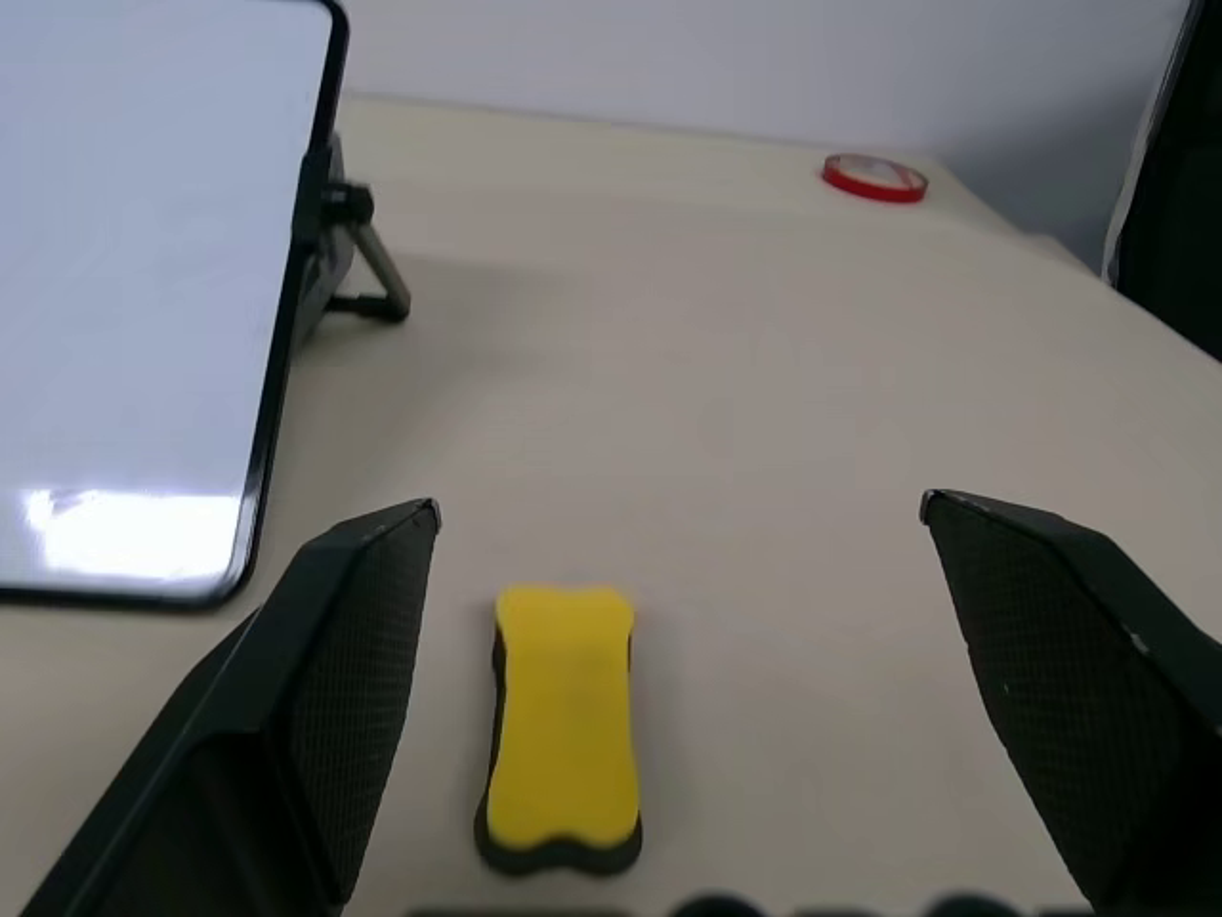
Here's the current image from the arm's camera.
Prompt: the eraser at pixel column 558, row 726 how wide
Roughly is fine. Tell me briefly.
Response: Around 3 cm, I'd say.

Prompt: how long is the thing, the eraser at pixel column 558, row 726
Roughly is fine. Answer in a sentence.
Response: My estimate is 7 cm.

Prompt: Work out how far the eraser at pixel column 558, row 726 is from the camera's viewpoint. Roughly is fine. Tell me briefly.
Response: Somewhere near 17 cm.

